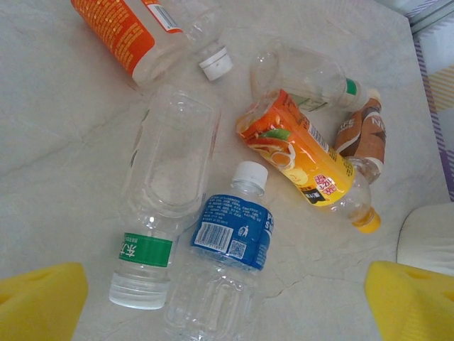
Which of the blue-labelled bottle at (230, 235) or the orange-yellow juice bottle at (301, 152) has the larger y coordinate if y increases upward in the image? the orange-yellow juice bottle
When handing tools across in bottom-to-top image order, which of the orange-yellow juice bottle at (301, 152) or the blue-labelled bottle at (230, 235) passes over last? the orange-yellow juice bottle
